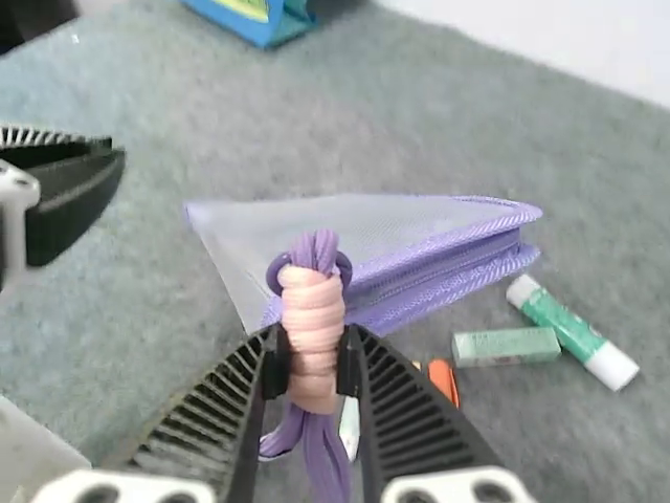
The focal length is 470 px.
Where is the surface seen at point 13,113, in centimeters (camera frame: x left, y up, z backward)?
(32.8, 13.7, -46.6)

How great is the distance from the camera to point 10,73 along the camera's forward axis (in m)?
0.51

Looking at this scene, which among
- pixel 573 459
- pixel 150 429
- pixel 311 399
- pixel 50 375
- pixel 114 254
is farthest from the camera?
pixel 114 254

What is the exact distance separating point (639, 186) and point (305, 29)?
0.37 metres

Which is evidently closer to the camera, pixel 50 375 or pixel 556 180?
pixel 50 375

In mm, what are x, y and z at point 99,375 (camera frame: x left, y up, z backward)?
(154, -77, -298)

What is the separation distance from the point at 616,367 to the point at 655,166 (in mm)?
200

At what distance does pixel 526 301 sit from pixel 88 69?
492 millimetres

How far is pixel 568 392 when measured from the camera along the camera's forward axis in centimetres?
27.7

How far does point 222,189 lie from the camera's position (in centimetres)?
38.9

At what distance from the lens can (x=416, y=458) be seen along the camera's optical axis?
0.08 metres

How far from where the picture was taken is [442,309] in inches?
12.34

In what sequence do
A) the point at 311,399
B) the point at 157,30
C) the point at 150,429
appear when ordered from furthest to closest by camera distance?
the point at 157,30 > the point at 311,399 > the point at 150,429

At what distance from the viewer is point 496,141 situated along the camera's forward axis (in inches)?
15.98

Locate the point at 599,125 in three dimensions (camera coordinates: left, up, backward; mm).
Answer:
(-220, 110, -411)

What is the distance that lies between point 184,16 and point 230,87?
0.16 metres

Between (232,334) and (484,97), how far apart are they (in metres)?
0.31

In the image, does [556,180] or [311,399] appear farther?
[556,180]

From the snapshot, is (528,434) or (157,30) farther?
(157,30)

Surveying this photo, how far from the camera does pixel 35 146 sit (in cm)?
18.4

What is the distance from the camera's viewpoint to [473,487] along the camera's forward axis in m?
0.07

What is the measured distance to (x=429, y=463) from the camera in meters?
0.08
